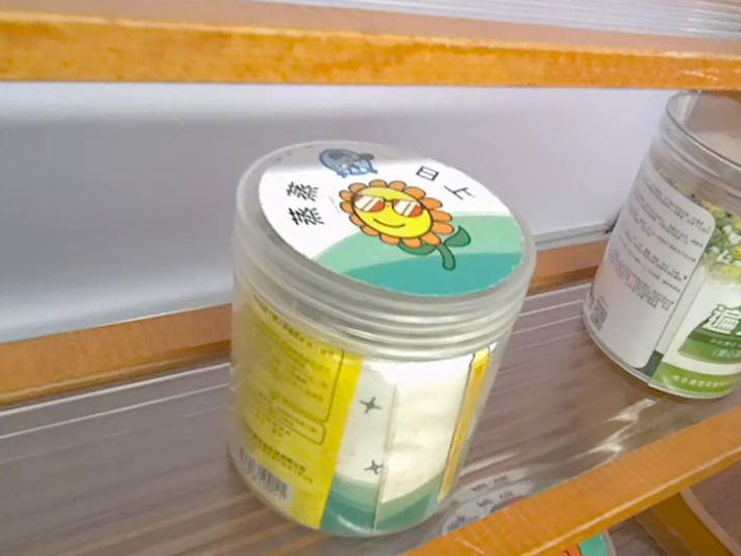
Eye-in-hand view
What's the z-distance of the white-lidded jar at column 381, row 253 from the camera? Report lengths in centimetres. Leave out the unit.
18.0
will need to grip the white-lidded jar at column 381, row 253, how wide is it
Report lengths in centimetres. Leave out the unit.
7.5
